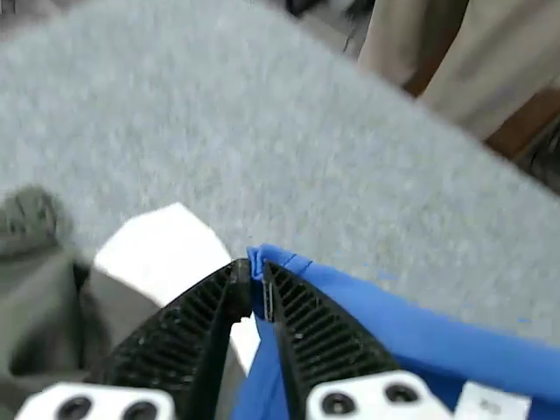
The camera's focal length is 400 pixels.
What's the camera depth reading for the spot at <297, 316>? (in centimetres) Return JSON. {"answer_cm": 10.3}
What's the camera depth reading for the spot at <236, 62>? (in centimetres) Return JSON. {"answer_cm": 44.5}
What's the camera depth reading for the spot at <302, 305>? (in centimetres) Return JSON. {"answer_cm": 10.9}
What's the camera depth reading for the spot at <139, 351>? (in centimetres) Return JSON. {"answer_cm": 8.8}
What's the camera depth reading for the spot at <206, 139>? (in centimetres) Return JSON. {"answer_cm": 38.9}
